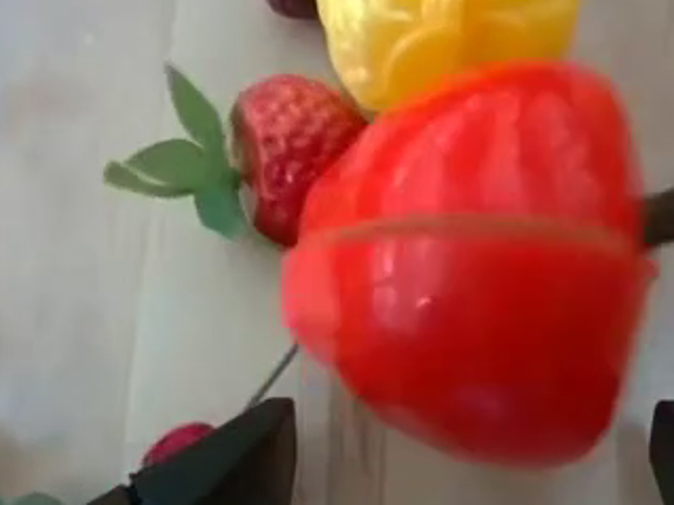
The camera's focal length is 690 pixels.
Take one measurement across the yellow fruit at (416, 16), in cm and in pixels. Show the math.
Physical span ≈ 4.5 cm
Opposite edges: (320, 16), (575, 16)
Span in the image = 575 - 320 = 255 px
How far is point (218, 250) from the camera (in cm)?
14.7
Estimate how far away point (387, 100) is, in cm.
11.9
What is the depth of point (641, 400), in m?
0.13
